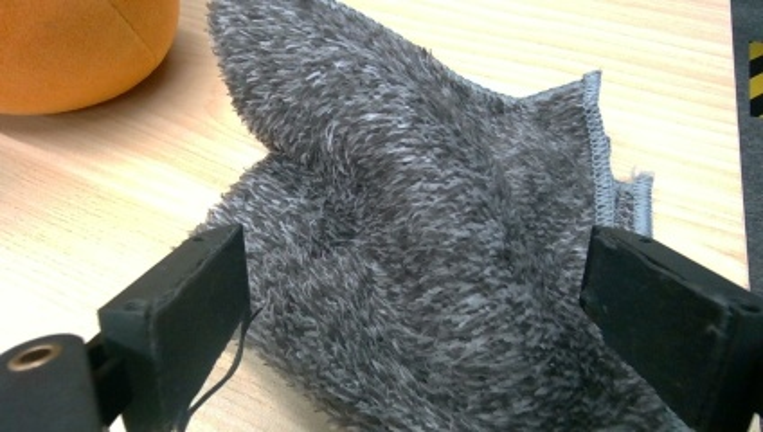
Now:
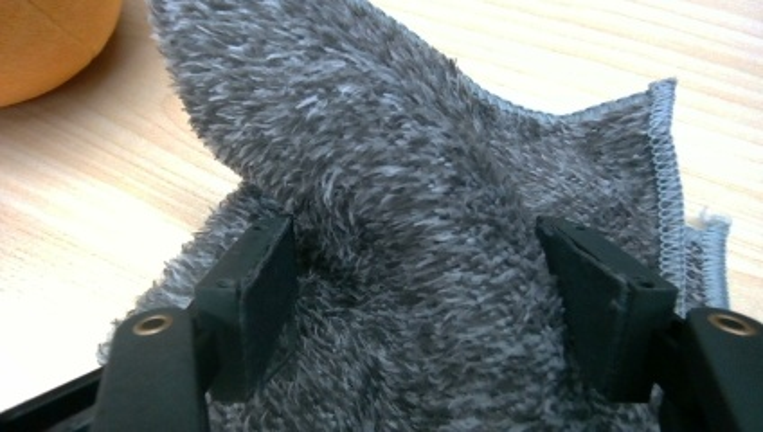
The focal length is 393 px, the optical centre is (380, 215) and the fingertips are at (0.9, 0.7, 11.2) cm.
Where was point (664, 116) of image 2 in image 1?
[593, 94]
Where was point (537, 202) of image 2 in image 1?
[503, 155]
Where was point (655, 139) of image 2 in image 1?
[588, 110]
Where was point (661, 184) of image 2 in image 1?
[593, 143]
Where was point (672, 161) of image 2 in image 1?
[599, 125]
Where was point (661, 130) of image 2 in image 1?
[591, 103]
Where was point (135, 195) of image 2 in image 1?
[185, 170]
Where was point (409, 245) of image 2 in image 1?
[387, 169]
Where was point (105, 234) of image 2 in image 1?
[162, 198]
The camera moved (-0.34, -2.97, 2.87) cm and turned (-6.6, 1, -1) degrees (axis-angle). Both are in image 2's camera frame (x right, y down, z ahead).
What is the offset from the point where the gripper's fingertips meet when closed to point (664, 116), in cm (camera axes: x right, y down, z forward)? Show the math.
In image 1: (593, 94)
Lens distortion: small
Corrected for the turn = (593, 94) rotated by (6.6, -1, 1) degrees = (596, 48)
Disparity in x = 596 − 664 = -68 px
Pixels from centre = 596 − 380 = 216 px
Depth = (focal length × move right − pixels from centre × move ahead) / disparity = (393 × (-0.34) − 216 × 2.87) / (-68) = (-133.62 − 619.92) / (-68) = -753.54 / (-68) = 11.1 cm
Right of the camera = (x − centre x) × depth / focal length = (664 − 380) × 11.1 / 393 = 8.0 cm
Down from the camera = (y − centre y) × depth / focal length = (116 − 215) × 11.1 / 393 = -2.8 cm
From the fingertips = (right, down, depth) − fingertips = (8.0, -2.8, 11.1) − (0.9, 0.7, 11.2) = (7.1, -3.5, -0.1) cm
If I closed now, would that point be between the fingertips? no
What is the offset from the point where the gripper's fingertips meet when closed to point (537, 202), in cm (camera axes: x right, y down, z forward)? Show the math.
In image 1: (503, 155)
Lens distortion: small
Corrected for the turn = (503, 155) rotated by (6.6, -1, 1) degrees = (500, 110)
Disparity in y = 110 − 202 = -92 px
Pixels from centre = 110 − 215 = -105 px
Depth = (focal length × move down − pixels from centre × move ahead) / disparity = (393 × (-2.97) − (-105) × 2.87) / (-92) = (-1167.21 − (-301.35)) / (-92) = -865.86 / (-92) = 9.4 cm
Right of the camera = (x − centre x) × depth / focal length = (537 − 380) × 9.4 / 393 = 3.8 cm
Down from the camera = (y − centre y) × depth / focal length = (202 − 215) × 9.4 / 393 = -0.3 cm
From the fingertips = (right, down, depth) − fingertips = (3.8, -0.3, 9.4) − (0.9, 0.7, 11.2) = (2.9, -1.0, -1.8) cm
If I closed now, would that point be between the fingertips? maybe
